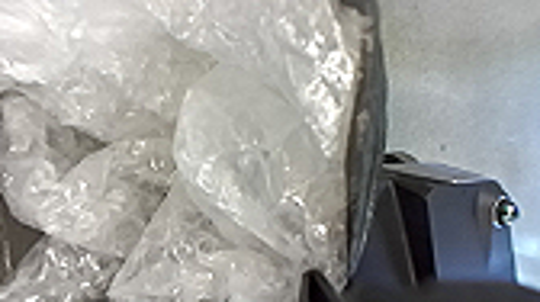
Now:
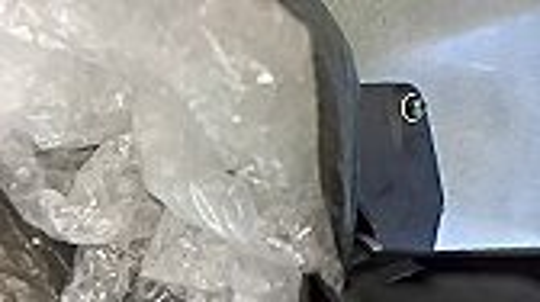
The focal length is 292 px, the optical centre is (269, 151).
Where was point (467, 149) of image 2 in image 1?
hidden
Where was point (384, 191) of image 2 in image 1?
out of view
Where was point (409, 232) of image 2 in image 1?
out of view
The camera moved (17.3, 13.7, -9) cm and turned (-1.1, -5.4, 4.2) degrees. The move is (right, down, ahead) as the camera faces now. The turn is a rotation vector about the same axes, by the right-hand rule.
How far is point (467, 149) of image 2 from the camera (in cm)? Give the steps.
Match in image 1: hidden, so can't triangulate
Depth by eye ≈ 111.7 cm
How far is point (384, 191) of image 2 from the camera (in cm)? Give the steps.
Match in image 1: out of view, so can't triangulate
Depth by eye ≈ 52.5 cm
